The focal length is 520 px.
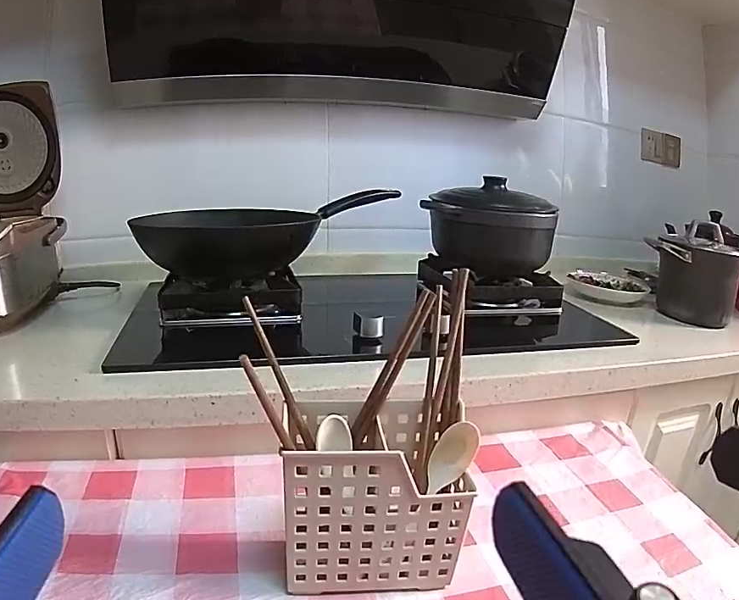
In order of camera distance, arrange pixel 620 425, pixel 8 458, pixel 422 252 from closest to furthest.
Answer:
pixel 8 458, pixel 620 425, pixel 422 252

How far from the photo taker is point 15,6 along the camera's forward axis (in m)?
0.81

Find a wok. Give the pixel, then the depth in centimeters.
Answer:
(226,240), 69.5 centimeters

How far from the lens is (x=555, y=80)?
1.19 metres

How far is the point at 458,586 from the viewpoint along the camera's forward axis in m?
0.40

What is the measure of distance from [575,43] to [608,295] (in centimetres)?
67.3

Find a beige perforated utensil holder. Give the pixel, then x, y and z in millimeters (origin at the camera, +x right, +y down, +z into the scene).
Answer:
(369, 521), at (4, 162, 363)

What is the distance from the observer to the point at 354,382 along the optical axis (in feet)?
1.93

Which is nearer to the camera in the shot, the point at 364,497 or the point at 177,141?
the point at 364,497

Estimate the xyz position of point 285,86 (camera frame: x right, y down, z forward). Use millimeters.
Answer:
(-148, -413, 940)

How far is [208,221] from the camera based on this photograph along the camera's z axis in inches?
35.30

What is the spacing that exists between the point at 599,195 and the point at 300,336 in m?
0.99

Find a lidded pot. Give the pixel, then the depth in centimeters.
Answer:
(493,224), 81.7 centimeters

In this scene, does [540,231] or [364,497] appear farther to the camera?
[540,231]

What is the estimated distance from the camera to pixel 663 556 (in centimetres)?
42.4

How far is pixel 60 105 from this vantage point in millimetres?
905

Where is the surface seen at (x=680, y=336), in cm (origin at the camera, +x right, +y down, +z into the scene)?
(57.1, 5.3, 83.3)

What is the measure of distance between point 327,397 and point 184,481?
0.608 ft

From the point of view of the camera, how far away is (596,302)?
3.327ft

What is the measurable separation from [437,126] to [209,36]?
21.18 inches
